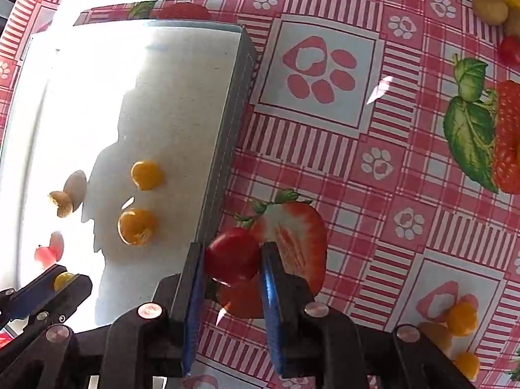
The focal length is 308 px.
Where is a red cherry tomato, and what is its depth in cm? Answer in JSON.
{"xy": [232, 254], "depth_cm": 11.2}
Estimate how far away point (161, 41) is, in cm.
20.3
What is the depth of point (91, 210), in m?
0.221
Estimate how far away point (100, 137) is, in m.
0.222
